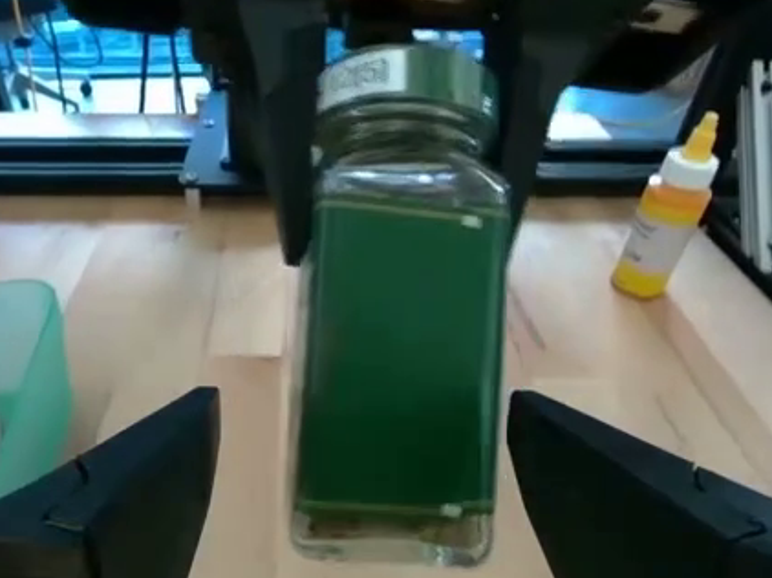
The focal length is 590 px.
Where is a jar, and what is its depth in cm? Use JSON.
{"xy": [401, 306], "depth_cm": 11.9}
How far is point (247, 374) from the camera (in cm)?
34.2
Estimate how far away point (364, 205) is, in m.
0.119
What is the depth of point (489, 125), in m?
0.131
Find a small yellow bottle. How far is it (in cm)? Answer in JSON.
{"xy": [677, 194], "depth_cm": 35.0}
